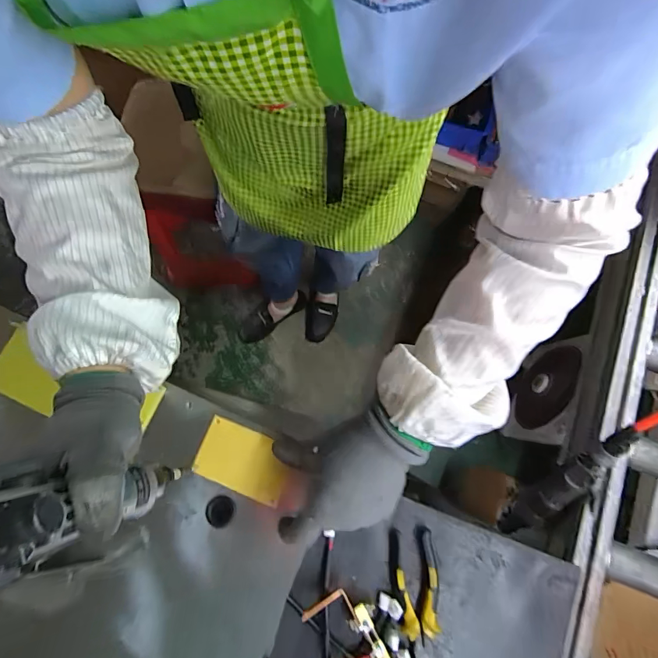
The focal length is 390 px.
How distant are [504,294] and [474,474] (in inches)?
41.68

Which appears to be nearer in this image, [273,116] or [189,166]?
[273,116]

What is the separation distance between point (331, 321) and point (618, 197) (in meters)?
1.060

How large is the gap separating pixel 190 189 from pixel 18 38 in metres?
0.641

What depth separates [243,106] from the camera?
0.442 metres

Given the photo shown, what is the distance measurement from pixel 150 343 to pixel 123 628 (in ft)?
0.898

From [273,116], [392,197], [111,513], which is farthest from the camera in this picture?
[392,197]

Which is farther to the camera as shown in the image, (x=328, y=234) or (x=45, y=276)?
(x=328, y=234)

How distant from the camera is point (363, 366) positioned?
1253 mm

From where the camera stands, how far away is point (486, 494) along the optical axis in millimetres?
1131

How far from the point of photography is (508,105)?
8.49 inches

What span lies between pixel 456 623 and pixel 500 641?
0.183 feet

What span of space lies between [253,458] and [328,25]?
14.14 inches

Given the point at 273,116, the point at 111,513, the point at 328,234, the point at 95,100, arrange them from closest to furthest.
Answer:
the point at 111,513 → the point at 95,100 → the point at 273,116 → the point at 328,234

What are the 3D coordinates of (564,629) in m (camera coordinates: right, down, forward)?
(0.279, 0.356, 0.459)

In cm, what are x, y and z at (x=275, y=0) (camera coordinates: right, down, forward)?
(-2.9, -17.5, 20.7)

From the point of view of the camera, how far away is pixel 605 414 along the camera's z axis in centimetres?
53.5

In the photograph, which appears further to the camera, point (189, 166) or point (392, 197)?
point (189, 166)

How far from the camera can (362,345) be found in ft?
4.183

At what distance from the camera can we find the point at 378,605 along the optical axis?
1.477 ft

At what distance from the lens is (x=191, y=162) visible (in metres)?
0.842

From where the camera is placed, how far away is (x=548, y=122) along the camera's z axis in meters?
0.203

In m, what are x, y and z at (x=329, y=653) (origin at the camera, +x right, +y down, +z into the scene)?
(0.000, 0.361, 0.432)
